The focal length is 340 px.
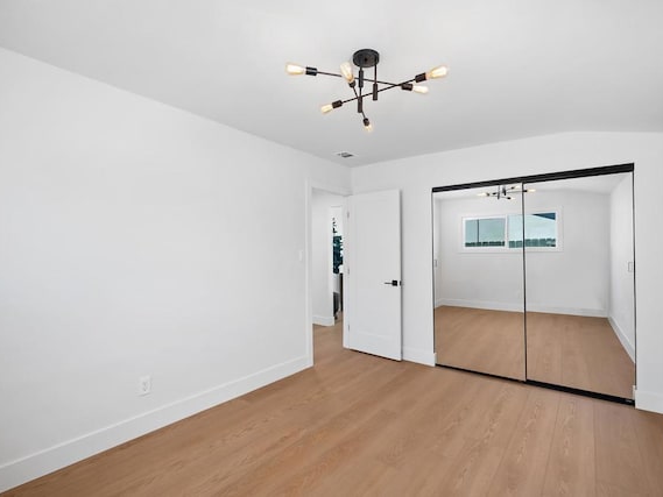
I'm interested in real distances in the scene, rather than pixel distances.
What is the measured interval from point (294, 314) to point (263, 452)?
5.38 feet

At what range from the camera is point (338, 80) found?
87.5 inches

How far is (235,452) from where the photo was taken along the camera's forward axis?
2343mm

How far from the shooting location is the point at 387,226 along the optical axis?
4.23m

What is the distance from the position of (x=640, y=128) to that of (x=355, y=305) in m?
3.40

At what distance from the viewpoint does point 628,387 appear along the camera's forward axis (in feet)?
9.57

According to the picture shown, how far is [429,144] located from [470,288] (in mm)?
1724

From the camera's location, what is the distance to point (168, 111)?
2.74m

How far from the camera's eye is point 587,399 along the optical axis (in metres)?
2.98

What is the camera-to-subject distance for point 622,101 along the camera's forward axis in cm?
234

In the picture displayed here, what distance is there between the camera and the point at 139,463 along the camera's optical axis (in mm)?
2227

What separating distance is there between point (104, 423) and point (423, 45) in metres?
3.15

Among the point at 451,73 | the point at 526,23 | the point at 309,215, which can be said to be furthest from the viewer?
the point at 309,215

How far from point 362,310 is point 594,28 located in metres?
3.55

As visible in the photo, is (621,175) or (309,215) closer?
(621,175)

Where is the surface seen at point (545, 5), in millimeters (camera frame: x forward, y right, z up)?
(1472, 958, 1086)

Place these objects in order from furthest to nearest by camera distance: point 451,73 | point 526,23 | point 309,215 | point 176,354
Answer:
point 309,215 > point 176,354 > point 451,73 > point 526,23

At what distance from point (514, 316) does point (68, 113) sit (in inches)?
168

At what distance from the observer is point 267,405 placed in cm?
302

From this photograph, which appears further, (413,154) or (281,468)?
(413,154)

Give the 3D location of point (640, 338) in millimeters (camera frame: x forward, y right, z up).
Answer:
(2834, 2674, -776)

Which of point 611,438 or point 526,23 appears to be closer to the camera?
point 526,23

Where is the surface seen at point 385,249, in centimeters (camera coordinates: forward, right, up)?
(425, 69, -1)
